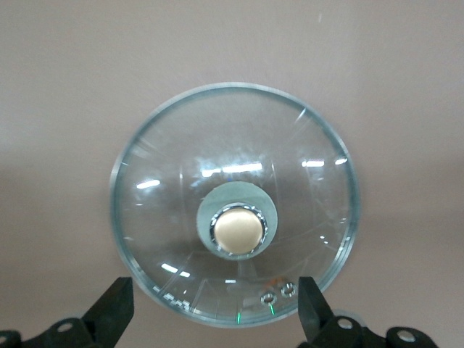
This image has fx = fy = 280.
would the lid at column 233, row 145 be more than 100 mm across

Yes

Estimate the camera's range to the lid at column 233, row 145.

26.9 cm

